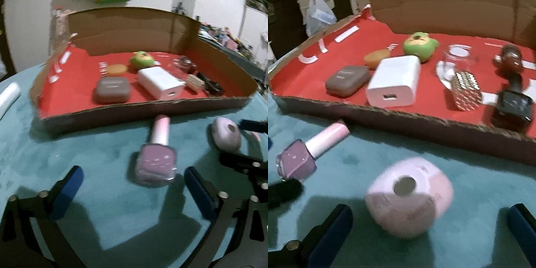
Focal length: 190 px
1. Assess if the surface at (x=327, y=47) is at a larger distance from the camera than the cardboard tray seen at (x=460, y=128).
yes
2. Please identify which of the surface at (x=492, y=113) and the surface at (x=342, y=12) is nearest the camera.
surface at (x=492, y=113)
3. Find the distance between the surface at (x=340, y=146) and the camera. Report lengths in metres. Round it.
0.16
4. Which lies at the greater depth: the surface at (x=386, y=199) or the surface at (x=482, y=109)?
surface at (x=482, y=109)
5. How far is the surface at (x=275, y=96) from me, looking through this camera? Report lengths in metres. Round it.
0.20
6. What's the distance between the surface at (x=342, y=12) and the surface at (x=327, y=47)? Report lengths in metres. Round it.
1.35
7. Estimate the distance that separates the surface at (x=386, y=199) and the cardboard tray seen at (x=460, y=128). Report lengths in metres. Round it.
0.06
